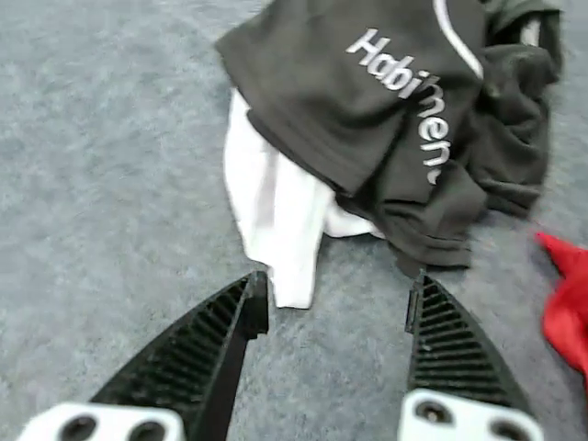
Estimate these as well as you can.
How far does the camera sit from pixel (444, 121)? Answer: about 0.252 m
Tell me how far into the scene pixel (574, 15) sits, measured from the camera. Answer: about 0.323 m
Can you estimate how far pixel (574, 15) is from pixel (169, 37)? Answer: about 0.316 m
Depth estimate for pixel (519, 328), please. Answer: about 0.244 m
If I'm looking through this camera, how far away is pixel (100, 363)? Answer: about 0.248 m
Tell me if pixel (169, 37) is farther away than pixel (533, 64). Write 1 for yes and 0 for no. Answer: 1
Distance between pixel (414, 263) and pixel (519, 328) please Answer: about 0.068 m
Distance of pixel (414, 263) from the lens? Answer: about 0.257 m
